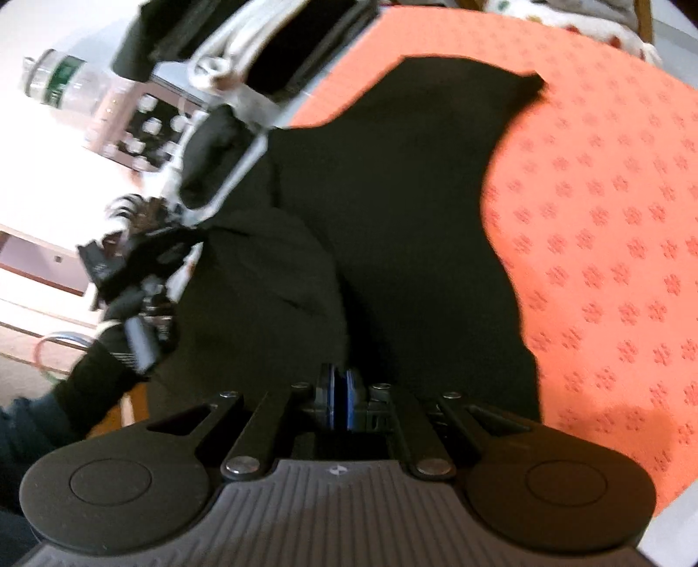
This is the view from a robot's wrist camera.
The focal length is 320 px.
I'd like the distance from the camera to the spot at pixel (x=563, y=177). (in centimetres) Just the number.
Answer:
15.7
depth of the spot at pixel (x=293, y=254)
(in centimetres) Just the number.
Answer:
28.9
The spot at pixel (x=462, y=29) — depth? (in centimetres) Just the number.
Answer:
24.3
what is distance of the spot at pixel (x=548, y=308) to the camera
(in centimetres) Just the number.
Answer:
14.9
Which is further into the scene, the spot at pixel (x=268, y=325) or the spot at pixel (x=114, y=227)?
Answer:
spot at pixel (x=114, y=227)
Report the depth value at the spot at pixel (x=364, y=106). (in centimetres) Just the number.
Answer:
29.2
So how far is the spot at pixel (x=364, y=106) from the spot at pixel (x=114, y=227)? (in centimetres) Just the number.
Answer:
49.4
